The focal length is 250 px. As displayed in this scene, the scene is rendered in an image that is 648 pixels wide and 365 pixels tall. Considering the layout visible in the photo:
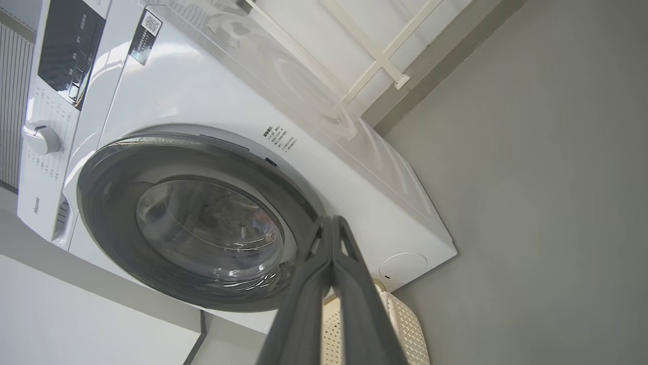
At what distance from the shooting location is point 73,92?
34.0 cm

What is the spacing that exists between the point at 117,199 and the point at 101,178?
59 mm

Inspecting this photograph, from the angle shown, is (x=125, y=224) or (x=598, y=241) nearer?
(x=598, y=241)

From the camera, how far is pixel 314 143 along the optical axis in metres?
0.375

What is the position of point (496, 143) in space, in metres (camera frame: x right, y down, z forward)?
(0.432, -0.099, 0.618)

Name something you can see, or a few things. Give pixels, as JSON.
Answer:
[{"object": "knob", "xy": [41, 138]}]

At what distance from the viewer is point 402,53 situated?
1.076 metres

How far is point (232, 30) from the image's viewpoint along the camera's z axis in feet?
1.393

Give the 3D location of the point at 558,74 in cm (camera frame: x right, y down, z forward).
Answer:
(56.7, -26.5, 58.1)

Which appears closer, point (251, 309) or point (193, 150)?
point (193, 150)

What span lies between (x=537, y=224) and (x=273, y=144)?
0.488 meters

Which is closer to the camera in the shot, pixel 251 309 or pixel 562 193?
pixel 562 193

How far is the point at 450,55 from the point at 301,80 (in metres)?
0.761

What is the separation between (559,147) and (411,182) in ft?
0.973

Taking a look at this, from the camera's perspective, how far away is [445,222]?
60.0cm

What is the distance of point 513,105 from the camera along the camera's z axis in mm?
643

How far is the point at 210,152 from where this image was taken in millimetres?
333

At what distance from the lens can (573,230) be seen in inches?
15.43
